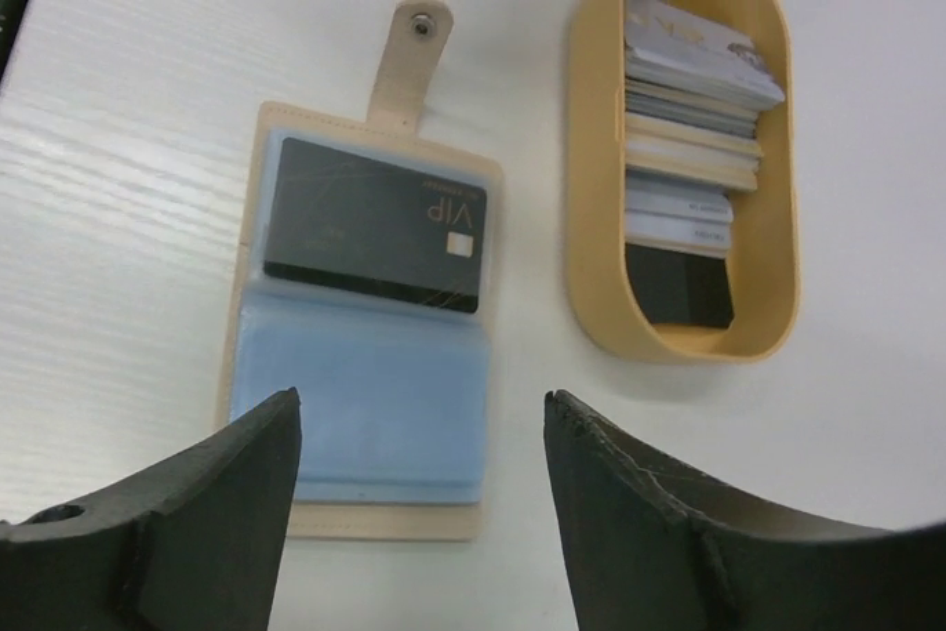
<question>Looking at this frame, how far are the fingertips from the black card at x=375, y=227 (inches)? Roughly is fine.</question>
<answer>4 in</answer>
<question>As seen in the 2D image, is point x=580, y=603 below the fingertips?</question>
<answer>Yes</answer>
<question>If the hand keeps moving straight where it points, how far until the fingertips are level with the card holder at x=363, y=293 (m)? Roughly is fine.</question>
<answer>0.07 m</answer>
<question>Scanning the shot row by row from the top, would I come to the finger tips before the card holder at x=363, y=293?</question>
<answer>No</answer>
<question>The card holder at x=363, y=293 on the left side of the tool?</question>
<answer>Yes</answer>
